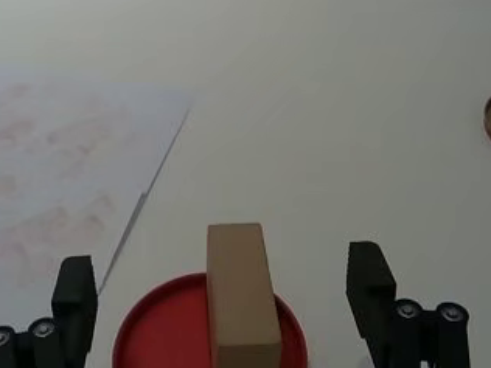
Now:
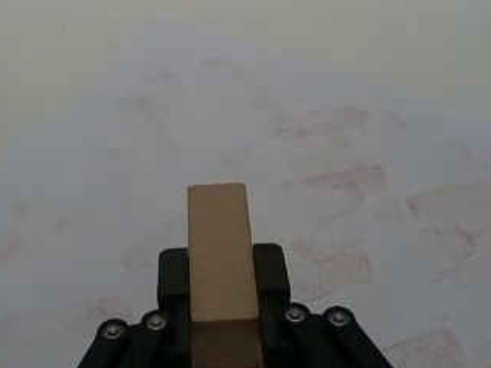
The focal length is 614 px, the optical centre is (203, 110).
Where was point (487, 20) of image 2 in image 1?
[127, 16]
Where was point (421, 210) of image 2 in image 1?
[56, 141]
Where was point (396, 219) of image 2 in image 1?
[38, 150]
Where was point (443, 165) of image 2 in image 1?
[77, 111]
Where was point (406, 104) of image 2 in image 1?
[58, 79]
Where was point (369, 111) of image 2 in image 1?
[31, 87]
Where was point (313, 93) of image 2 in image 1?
out of view
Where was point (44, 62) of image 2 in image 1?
out of view
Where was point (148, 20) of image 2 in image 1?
out of view
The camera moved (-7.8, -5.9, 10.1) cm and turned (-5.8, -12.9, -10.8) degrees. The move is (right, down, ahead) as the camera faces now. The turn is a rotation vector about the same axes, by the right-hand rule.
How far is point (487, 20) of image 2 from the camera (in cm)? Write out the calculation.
Match in image 1: (127, 16)
Lens distortion: small
With the camera's turn undone = (127, 16) rotated by (5.8, 12.9, 10.8) degrees = (290, -49)
Shift in x = 290 - 487 = -197 px
Pixels from centre = 290 - 203 = 87 px
Depth = (focal length · move right - pixels from centre · move ahead) / shift = (614 · (-7.8) - 87 · 10.1) / (-197) = (-4789.2 - 878.7) / (-197) = -5667.9 / (-197) = 28.8 cm
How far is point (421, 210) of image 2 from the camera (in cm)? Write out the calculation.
Match in image 1: (56, 141)
Lens distortion: small
With the camera's turn undone = (56, 141) rotated by (5.8, 12.9, 10.8) degrees = (199, 64)
Shift in x = 199 - 421 = -222 px
Pixels from centre = 199 - 203 = -4 px
Depth = (focal length · move right - pixels from centre · move ahead) / shift = (614 · (-7.8) - (-4) · 10.1) / (-222) = (-4789.2 - (-40.4)) / (-222) = -4748.8 / (-222) = 21.4 cm
